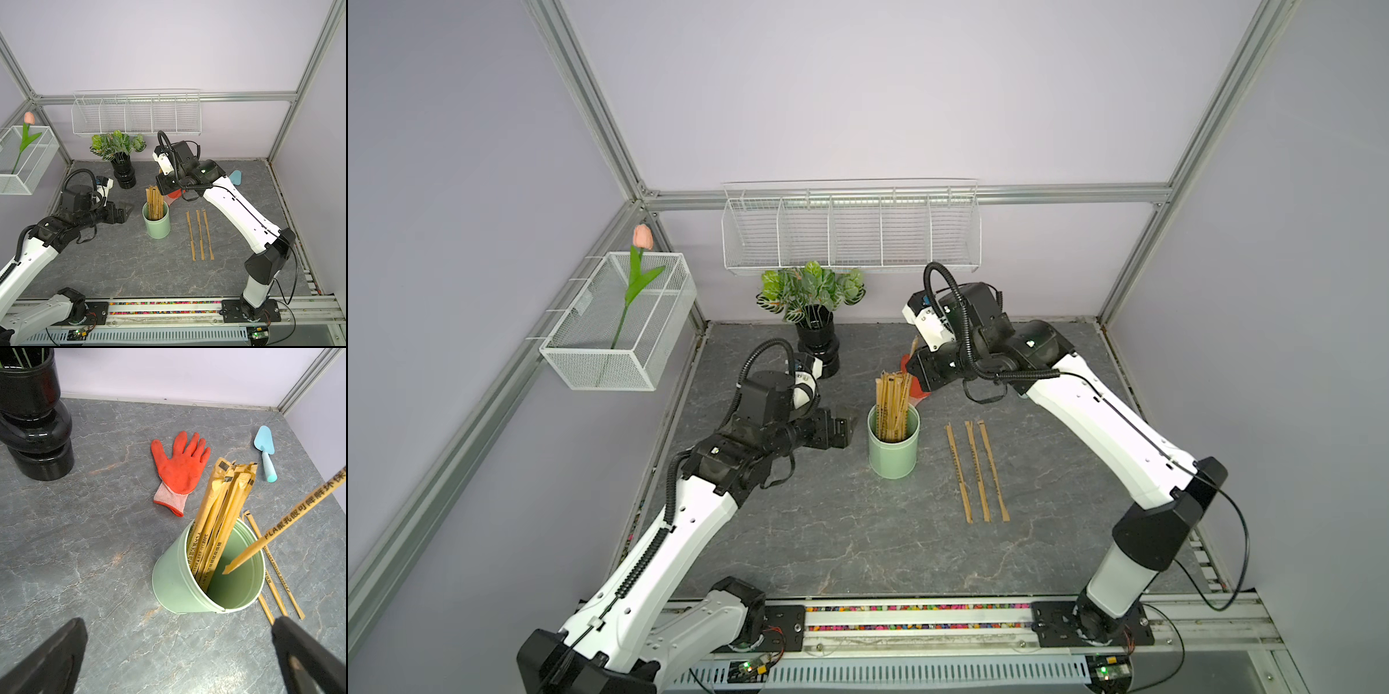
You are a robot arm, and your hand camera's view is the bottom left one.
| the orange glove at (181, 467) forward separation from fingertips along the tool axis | 15.0 inches |
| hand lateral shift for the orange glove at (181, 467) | right by 0.5 inches |
